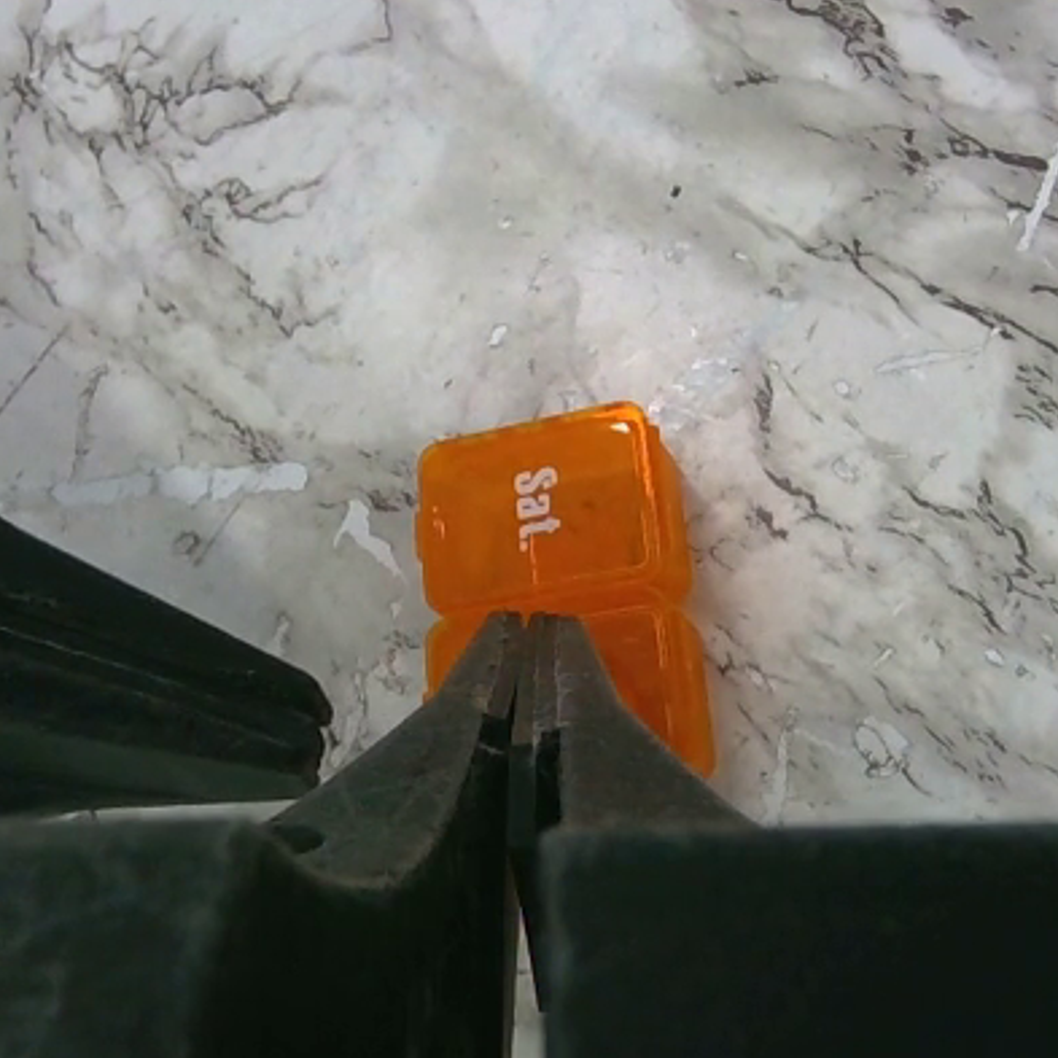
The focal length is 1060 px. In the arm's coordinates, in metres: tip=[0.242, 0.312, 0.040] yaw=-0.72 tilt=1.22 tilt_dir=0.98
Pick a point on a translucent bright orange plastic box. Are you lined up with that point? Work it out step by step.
Translucent bright orange plastic box: pixel (547, 518)
Going straight down, the gripper lands at: (591, 664)
Offset right in the image: about 0.001 m
Offset up in the image: about 0.018 m
Image right, in the arm's axes = (cos(yaw), sin(yaw)) = (cos(-0.72), sin(-0.72)) = (0.752, -0.659)
Image up, in the arm's axes = (-sin(yaw), cos(yaw)) = (0.659, 0.752)
Move = offset right * image right + offset up * image up = 0.001 * (0.752, -0.659) + 0.018 * (0.659, 0.752) = (0.013, 0.013) m
New position = tip + move = (0.242, 0.312) + (0.013, 0.013) = (0.255, 0.325) m
Length of the move = sqrt(0.013^2 + 0.013^2) = 0.018 m
Lined up (within 0.02 m)? 0.018 < 0.02, so yes
